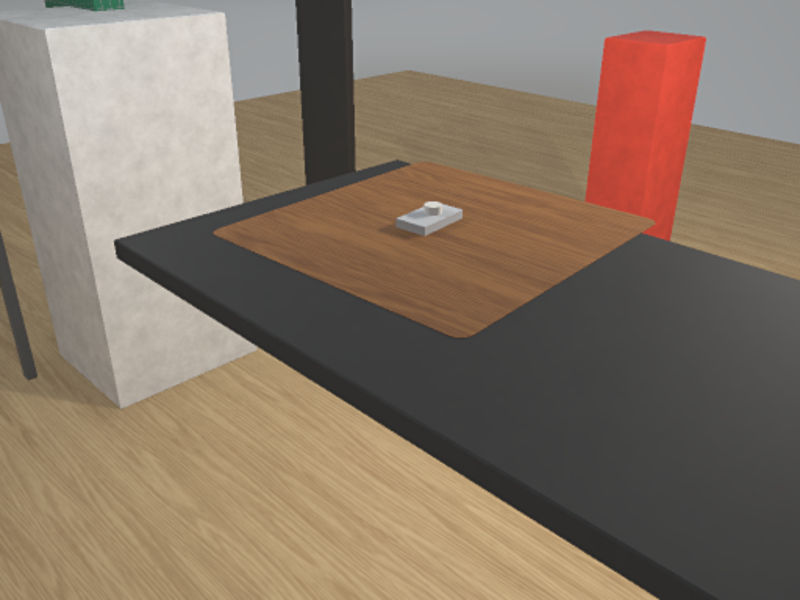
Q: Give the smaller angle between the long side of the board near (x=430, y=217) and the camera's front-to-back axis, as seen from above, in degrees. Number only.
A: 39
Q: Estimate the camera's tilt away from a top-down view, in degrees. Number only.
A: 63
